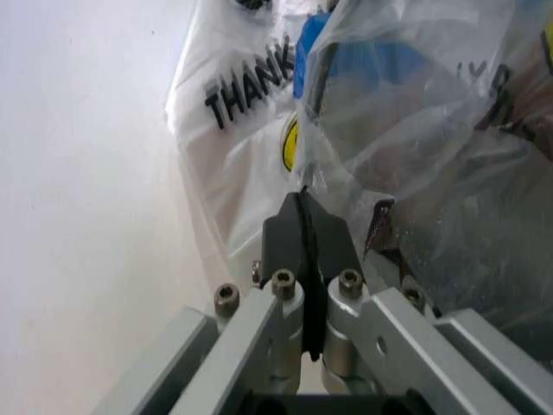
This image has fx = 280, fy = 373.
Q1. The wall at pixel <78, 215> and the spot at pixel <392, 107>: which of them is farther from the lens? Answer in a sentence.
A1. Of the wall at pixel <78, 215> and the spot at pixel <392, 107>, the one sitting further away is the wall at pixel <78, 215>.

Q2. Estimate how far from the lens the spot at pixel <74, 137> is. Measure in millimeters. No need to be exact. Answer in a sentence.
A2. Along the camera's viewing axis, the spot at pixel <74, 137> is 338 millimetres out.

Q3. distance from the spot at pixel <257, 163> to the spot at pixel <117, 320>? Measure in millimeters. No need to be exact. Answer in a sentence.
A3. The Euclidean distance from the spot at pixel <257, 163> to the spot at pixel <117, 320> measures 250 millimetres.

